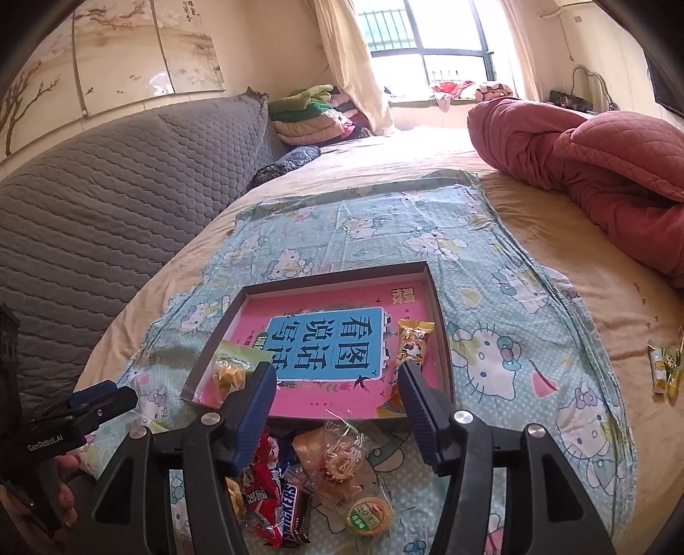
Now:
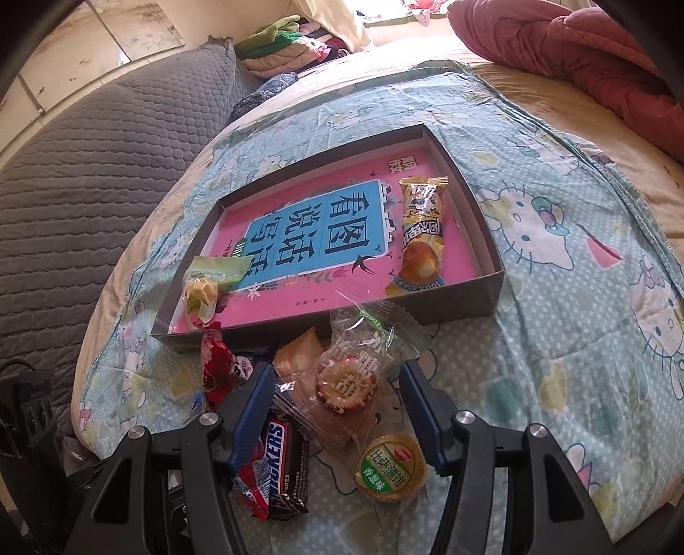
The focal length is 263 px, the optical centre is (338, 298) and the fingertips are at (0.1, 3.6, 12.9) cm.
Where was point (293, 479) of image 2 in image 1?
[300, 521]
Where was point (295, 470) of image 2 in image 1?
[302, 515]
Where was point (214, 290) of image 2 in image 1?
[241, 376]
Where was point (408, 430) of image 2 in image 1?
[381, 495]
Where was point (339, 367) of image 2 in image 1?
[340, 456]
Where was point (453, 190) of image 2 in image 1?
[437, 333]
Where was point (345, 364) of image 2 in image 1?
[343, 454]
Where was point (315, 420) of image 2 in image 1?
[319, 487]
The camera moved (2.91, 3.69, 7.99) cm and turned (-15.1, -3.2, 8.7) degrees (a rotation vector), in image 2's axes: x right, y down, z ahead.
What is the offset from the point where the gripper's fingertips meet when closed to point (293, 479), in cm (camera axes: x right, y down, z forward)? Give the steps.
In image 1: (300, 521)
Lens distortion: too large to triangulate
Depth by eye: about 12.1 cm
Right of the camera: about -2.6 cm
Down from the camera: about 10.2 cm
Offset = (right, down, depth) - fingertips = (-2.6, 10.2, 12.1) - (0.1, 3.6, 12.9) = (-2.7, 6.6, -0.8) cm
Between the fingers? no
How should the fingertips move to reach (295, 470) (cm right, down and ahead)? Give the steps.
In image 1: (302, 515)
Lens distortion: too large to triangulate
Depth by eye: about 12.5 cm
Right of the camera: about -2.5 cm
Down from the camera: about 9.7 cm
Offset = (right, down, depth) - fingertips = (-2.5, 9.7, 12.5) - (0.1, 3.6, 12.9) = (-2.6, 6.1, -0.4) cm
Between the fingers? no
